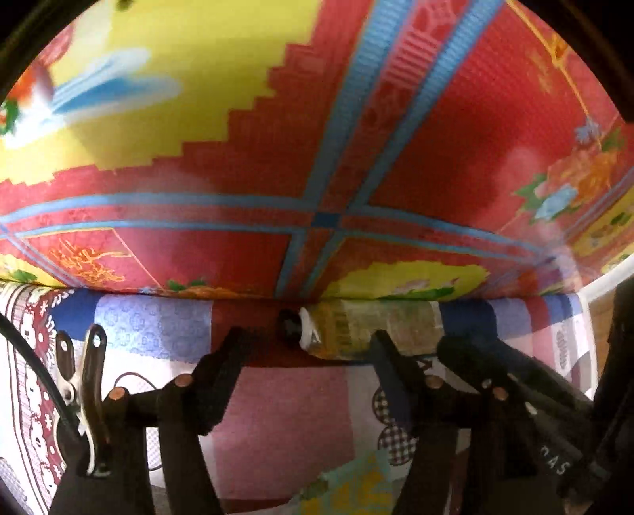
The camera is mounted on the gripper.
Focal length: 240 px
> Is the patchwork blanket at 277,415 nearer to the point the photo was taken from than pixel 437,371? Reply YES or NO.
YES
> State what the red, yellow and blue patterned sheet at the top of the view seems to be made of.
It seems to be made of woven fabric.
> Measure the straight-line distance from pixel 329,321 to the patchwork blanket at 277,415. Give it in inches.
About 2.3 inches
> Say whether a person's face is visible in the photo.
No, there is no person's face visible in the photo.
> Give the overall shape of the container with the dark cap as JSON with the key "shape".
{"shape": "cylindrical"}
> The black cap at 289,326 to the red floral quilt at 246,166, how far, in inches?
About 3.3 inches
